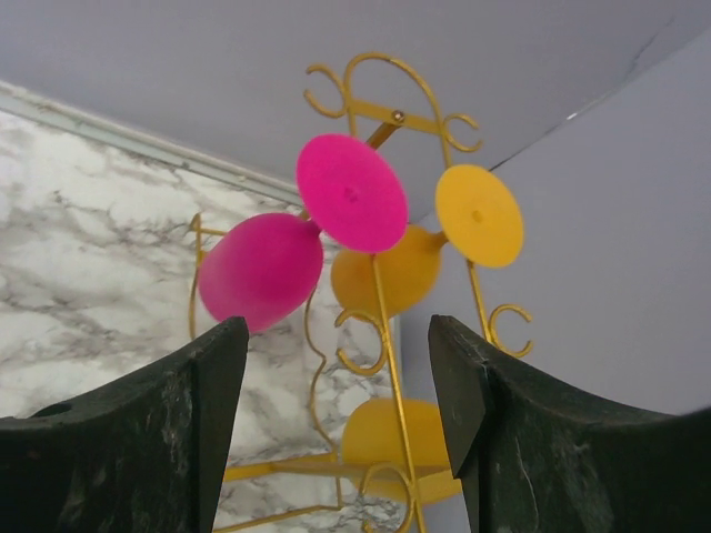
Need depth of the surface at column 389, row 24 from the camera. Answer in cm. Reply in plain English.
From the viewpoint of this photo, the surface at column 389, row 24 is 42.3 cm away.
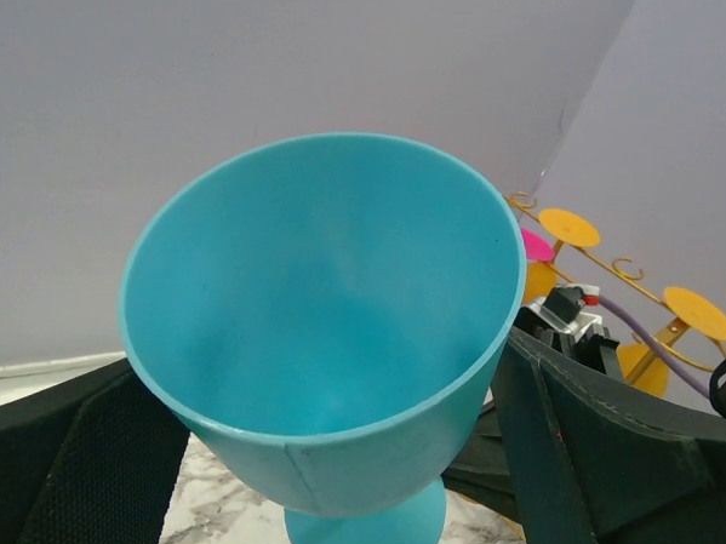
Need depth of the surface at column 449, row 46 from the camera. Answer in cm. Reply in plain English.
From the viewpoint of this photo, the surface at column 449, row 46 is 60.5 cm away.
